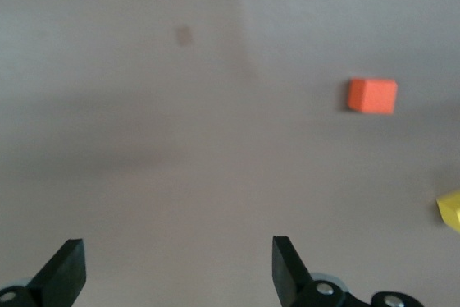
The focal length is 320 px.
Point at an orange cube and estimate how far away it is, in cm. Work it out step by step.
Pixel: (371, 96)
Edges: (372, 112), (373, 79)
Size in pixels = sqrt((373 - 372)^2 + (112 - 79)^2) = 33 px
True size: about 5.1 cm
Depth = focal length * true size / size in pixels = 320 * 5.1 / 33 = 49.5 cm
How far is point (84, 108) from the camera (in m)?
0.526
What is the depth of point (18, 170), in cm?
54.9
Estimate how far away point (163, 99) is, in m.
0.525
